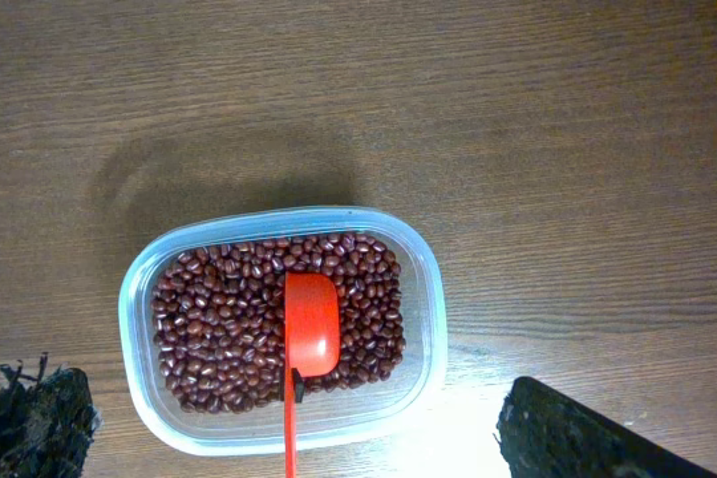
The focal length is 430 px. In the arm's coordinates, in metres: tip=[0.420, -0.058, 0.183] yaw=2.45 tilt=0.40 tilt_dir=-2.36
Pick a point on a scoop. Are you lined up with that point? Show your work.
Scoop: pixel (311, 291)
Spot straight below the gripper: (294, 299)
Gap right in the image ~ 0.009 m
Gap up in the image ~ 0.003 m
Image right, in the arm's axes = (cos(yaw), sin(yaw)) = (cos(2.45), sin(2.45)) = (-0.770, 0.638)
Image up, in the arm's axes = (-sin(yaw), cos(yaw)) = (-0.638, -0.770)
Move = gap right * image right + gap up * image up = 0.009 * (-0.770, 0.638) + 0.003 * (-0.638, -0.770) = (-0.009, 0.003) m
Goal = tip + move = (0.420, -0.058) + (-0.009, 0.003) = (0.411, -0.055) m
Distance to move = sqrt((-0.009)**2 + 0.003**2) = 0.009 m
Lined up (within 0.02 m)? 0.009 < 0.02, so yes
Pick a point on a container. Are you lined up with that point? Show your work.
Container: pixel (343, 416)
Spot straight below the gripper: (294, 299)
Gap right in the image ~ 0.026 m
Gap up in the image ~ -0.063 m
Image right, in the arm's axes = (cos(yaw), sin(yaw)) = (cos(2.45), sin(2.45)) = (-0.770, 0.638)
Image up, in the arm's axes = (-sin(yaw), cos(yaw)) = (-0.638, -0.770)
Move = gap right * image right + gap up * image up = 0.026 * (-0.770, 0.638) + (-0.063) * (-0.638, -0.770) = (0.020, 0.065) m
Goal = tip + move = (0.420, -0.058) + (0.020, 0.065) = (0.440, 0.007) m
Distance to move = sqrt(0.020**2 + 0.065**2) = 0.068 m
Lined up (within 0.02 m)? 0.068 >= 0.02, so no
